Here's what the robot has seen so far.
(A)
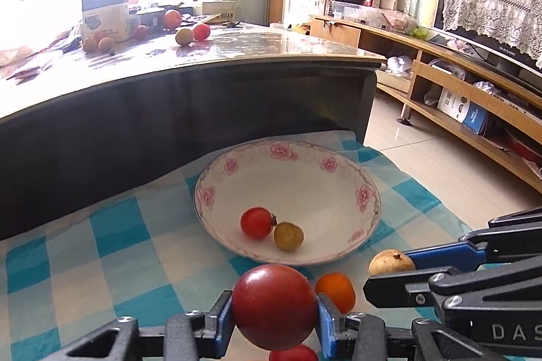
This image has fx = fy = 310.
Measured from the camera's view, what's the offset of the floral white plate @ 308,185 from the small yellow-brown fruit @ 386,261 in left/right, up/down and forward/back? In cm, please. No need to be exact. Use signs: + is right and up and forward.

(-2, +7, +18)

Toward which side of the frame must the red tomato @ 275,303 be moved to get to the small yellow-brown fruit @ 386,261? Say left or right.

right

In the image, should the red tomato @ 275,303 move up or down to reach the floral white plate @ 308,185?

up

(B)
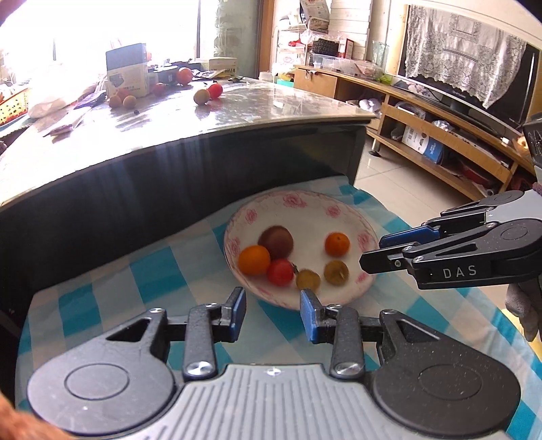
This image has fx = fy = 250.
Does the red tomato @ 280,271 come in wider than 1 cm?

Yes

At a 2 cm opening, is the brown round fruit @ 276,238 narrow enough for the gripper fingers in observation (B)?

No

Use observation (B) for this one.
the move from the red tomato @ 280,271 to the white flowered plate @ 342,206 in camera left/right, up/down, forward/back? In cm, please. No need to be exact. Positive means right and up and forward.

(+9, +8, +8)

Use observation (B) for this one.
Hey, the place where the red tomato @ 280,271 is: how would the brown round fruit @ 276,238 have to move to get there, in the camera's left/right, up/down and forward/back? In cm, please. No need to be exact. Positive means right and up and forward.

(+0, -3, -1)

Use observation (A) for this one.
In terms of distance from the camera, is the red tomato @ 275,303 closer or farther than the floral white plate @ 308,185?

closer

